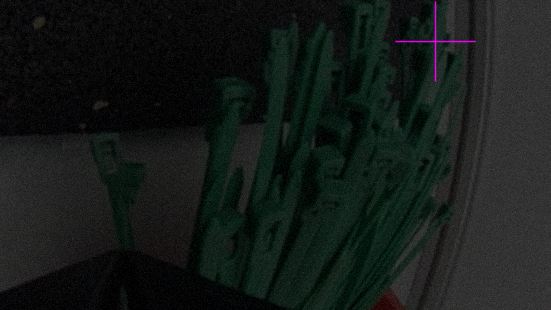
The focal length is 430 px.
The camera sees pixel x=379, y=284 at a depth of 18.6 cm.
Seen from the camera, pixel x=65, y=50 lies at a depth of 13.0 cm.
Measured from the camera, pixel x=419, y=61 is 13.8 cm away.
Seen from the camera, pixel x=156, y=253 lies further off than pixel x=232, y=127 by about 10.8 cm.
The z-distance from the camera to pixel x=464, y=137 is 43.7 cm.
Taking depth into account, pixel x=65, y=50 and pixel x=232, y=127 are 8.3 cm apart.
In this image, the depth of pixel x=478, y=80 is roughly 41.5 cm.
